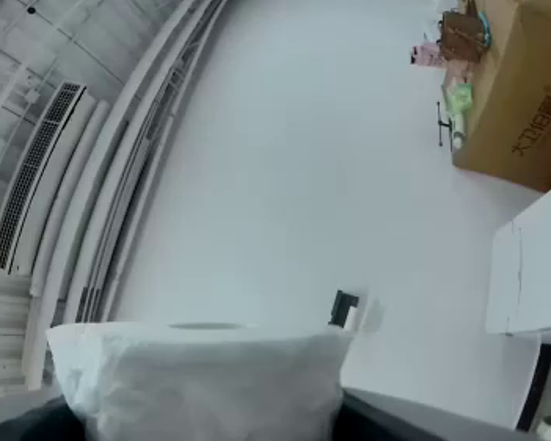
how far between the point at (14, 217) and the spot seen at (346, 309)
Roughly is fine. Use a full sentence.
The straight-line distance between the point at (14, 217) and the spot seen at (346, 309) is 191 cm.
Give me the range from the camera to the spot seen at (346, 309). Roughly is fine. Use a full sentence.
The camera is separated from the spot seen at (346, 309) by 107 cm.
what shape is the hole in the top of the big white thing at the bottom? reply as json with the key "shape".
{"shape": "oval"}
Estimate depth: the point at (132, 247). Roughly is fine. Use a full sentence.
The camera sees the point at (132, 247) at a depth of 160 cm.
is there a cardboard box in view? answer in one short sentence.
yes, there's a brown cardboard box at the upper right.
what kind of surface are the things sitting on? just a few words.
a plain white tabletop
